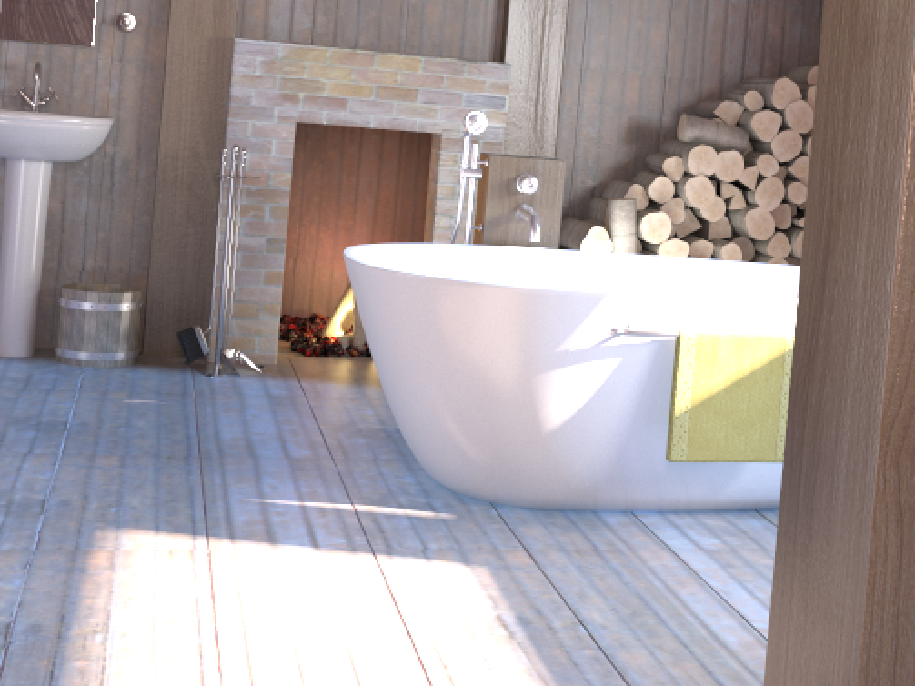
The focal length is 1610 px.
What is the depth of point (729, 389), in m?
4.43
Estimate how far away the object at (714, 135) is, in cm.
689.0
